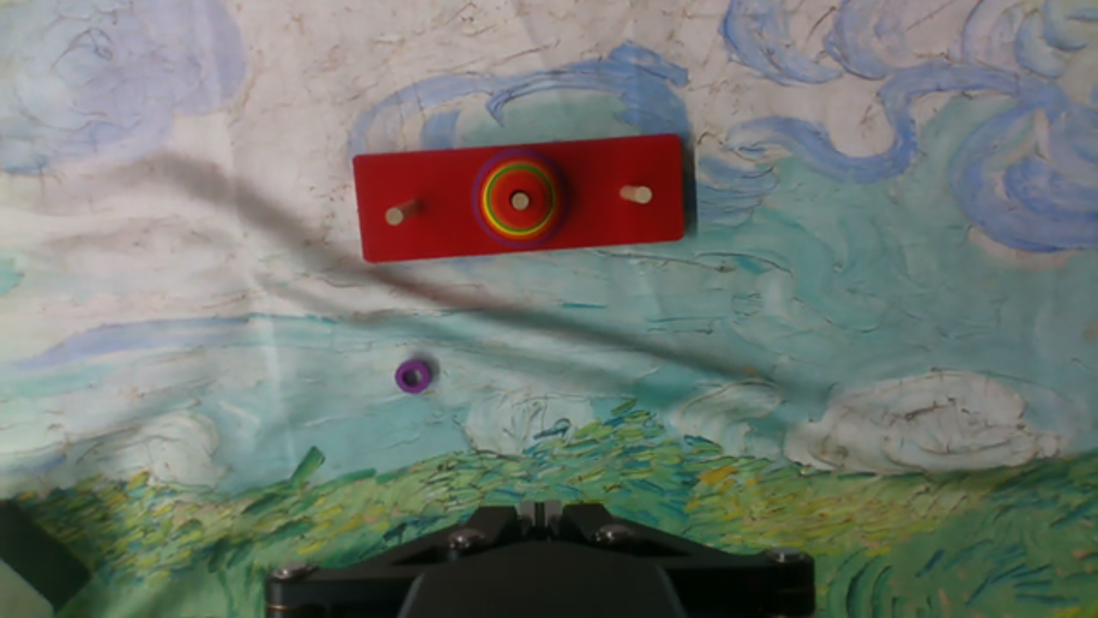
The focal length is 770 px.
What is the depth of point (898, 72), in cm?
43.7
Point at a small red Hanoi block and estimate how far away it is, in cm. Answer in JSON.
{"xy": [555, 196], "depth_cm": 39.4}
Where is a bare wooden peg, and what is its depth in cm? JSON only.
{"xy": [635, 194], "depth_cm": 37.4}
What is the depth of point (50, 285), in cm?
42.9
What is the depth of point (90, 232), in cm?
42.5
